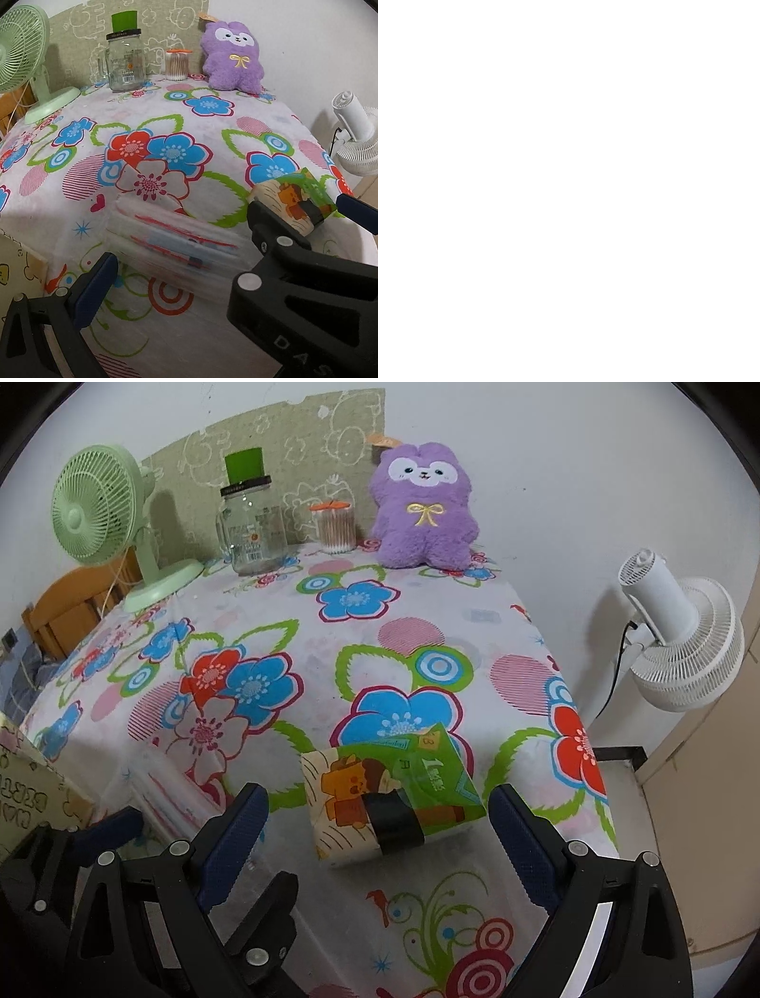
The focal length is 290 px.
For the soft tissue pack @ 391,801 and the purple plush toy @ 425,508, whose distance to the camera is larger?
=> purple plush toy
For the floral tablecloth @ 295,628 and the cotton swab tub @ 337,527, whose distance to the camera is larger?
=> cotton swab tub
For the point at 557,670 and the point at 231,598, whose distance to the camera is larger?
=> point at 231,598
